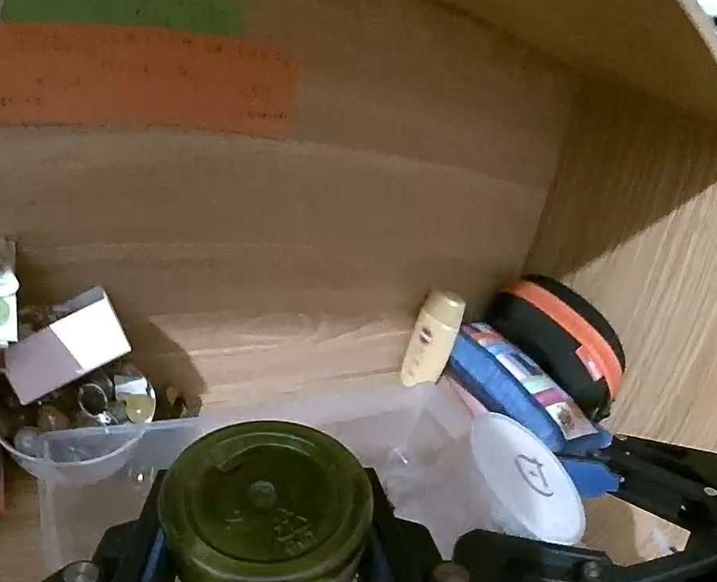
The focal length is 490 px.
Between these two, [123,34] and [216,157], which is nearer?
[123,34]

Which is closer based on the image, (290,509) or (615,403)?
(290,509)

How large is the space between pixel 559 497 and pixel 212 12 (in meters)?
0.31

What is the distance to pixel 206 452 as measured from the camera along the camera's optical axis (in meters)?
0.09

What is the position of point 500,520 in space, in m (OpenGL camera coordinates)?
(0.050, -0.073, -0.144)

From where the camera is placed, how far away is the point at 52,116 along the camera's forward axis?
0.23m

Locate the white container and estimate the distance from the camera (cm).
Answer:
(525, 481), 16.1 cm

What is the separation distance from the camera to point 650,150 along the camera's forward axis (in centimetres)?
39.9

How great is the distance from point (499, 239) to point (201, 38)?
0.35 metres

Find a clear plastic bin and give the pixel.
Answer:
(79, 481)

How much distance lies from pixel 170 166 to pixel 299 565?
0.878 ft

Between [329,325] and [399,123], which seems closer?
[399,123]

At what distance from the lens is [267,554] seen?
75mm

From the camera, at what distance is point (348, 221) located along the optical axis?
381 mm

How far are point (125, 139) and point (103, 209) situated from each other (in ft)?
0.15

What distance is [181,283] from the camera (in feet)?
1.06

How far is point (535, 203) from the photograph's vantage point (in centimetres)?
49.8

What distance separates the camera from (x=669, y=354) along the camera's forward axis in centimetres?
38.9

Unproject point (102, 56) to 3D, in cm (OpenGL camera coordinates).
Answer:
(-13.7, 14.2, -22.8)

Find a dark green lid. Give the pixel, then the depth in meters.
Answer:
(265, 520), 0.081 meters
